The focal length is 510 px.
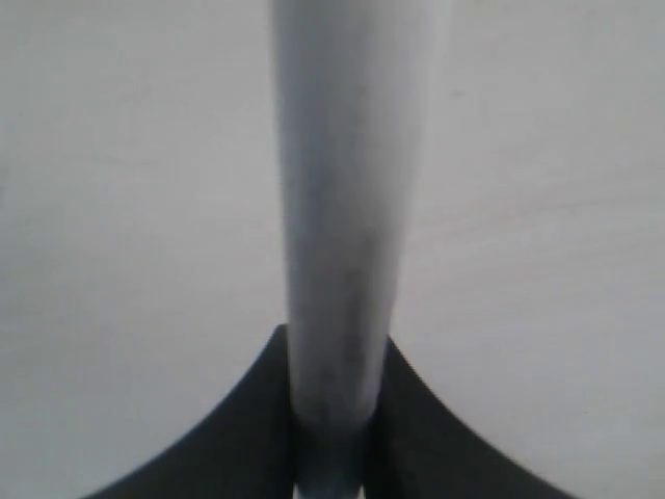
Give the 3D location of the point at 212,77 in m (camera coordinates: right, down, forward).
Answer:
(-0.046, -0.058, 0.198)

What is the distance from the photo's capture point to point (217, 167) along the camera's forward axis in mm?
217

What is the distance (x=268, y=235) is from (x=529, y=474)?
0.173 meters

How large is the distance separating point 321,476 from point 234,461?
3.4 cm

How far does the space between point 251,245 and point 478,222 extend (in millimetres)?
99

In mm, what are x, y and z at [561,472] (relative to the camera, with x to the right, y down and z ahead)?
(116, 124, 260)

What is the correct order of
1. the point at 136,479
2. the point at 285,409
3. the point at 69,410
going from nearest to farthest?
the point at 136,479
the point at 285,409
the point at 69,410

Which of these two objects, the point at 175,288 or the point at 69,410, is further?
the point at 69,410

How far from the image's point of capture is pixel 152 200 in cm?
22.9

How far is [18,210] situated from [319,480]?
216 millimetres

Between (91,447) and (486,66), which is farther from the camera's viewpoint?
(91,447)

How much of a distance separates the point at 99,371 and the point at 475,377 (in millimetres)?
200

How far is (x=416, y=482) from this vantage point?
0.061m

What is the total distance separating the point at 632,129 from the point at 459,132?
59 mm

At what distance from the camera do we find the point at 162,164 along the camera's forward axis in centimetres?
22.0

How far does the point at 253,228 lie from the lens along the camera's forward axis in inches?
8.96

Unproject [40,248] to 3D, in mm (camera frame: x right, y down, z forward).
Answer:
(-142, 11, 252)

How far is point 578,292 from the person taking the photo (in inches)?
8.49

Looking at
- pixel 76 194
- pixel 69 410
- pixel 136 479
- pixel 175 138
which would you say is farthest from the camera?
pixel 69 410

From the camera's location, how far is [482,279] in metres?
0.220

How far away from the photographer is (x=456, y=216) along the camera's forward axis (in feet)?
0.685

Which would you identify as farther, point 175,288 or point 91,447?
point 91,447

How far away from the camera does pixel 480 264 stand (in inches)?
8.55
